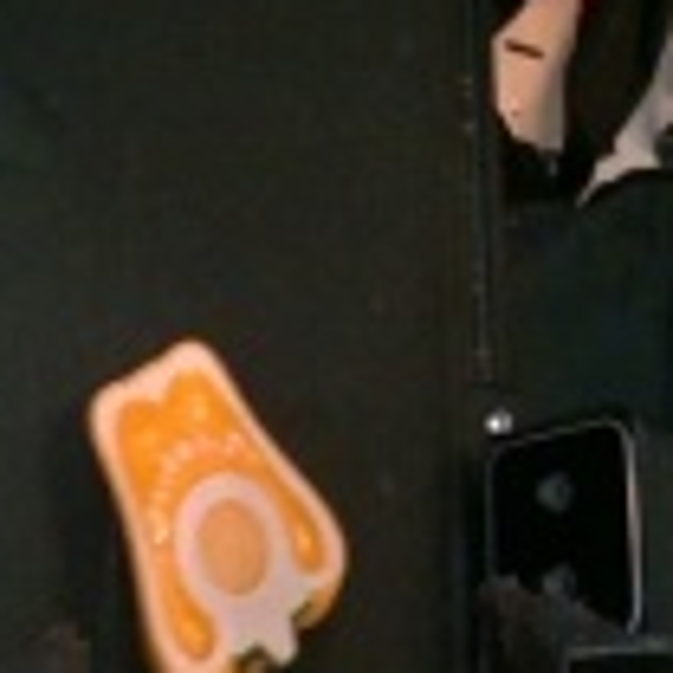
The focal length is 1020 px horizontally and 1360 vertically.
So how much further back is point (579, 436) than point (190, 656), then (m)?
0.07
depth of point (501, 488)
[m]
0.30
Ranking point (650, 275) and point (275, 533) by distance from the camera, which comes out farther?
point (650, 275)
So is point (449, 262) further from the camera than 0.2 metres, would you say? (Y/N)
Y
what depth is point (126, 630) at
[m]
0.23
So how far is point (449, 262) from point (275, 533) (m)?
0.10
